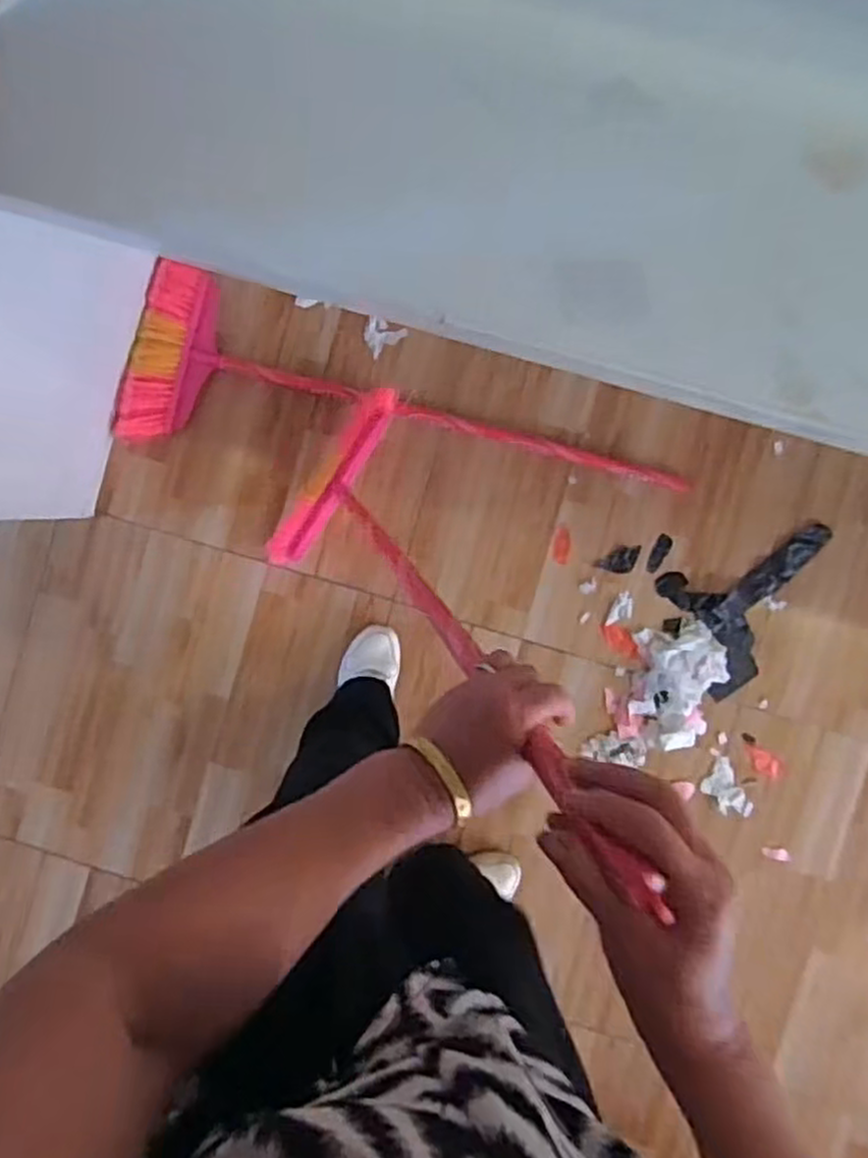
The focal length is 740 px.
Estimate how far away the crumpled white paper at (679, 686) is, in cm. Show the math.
Opposite edges: (684, 619), (683, 749)
True span ≈ 21.1 cm
Span in pixels = √((684 − 683)² + (749 − 619)²) = 130 px
Depth = focal length × true span ÷ span in pixels = 740 × 21.1 ÷ 130 = 120.1 cm
